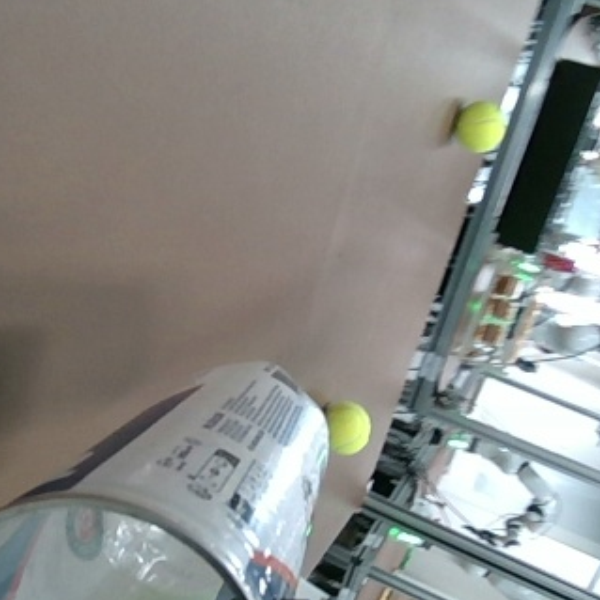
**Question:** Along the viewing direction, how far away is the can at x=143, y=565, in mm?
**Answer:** 189 mm

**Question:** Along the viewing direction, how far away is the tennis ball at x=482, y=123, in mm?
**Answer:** 994 mm

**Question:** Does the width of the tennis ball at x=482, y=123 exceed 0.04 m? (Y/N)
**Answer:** Y

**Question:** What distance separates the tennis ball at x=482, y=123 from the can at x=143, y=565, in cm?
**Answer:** 94.6 cm

